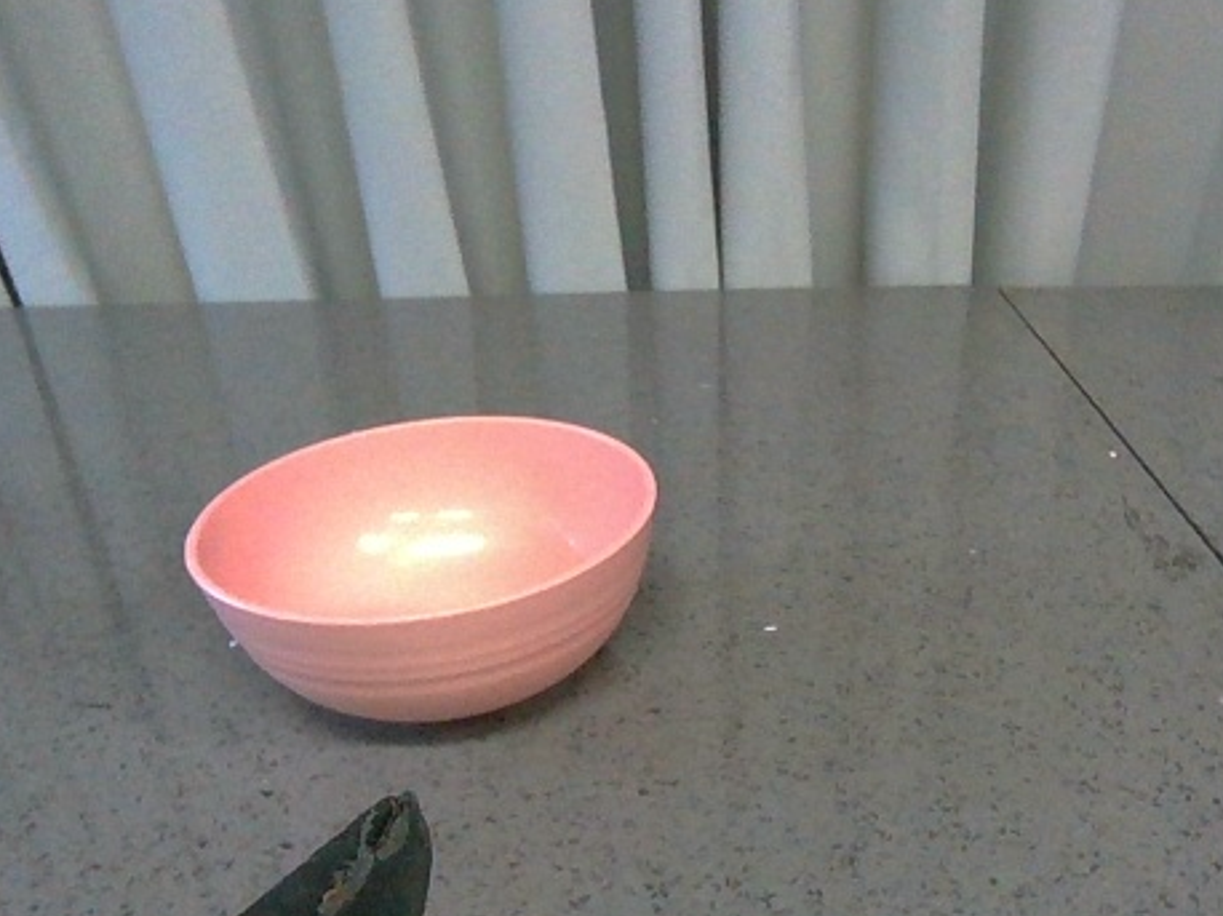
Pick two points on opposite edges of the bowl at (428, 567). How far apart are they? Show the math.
Physical size ≈ 12.0 cm
Edge pixels: (188, 568), (642, 568)
Apparent size = 642 − 188 = 454 px
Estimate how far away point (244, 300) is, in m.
0.72
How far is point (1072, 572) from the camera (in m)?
0.38
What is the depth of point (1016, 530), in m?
0.41
